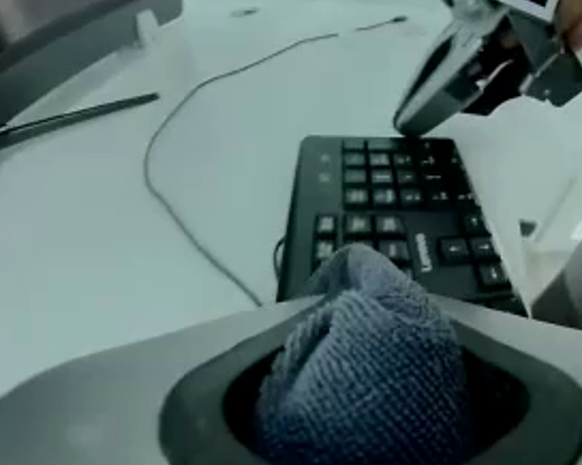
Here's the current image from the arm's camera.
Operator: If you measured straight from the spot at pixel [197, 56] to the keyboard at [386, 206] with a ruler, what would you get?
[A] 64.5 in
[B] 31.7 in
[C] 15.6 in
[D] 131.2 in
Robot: C
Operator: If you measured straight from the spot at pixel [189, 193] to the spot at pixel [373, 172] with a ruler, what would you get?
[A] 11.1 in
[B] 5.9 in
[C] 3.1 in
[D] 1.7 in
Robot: B
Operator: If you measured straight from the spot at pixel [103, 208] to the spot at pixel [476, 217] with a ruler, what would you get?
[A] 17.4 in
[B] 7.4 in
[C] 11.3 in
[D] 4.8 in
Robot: C
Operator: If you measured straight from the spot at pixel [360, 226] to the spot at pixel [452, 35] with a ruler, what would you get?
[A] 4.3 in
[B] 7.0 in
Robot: B
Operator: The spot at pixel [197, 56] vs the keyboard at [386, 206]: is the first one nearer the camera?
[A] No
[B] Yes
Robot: A
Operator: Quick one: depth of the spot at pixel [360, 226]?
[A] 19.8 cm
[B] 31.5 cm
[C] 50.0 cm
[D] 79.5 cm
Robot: A
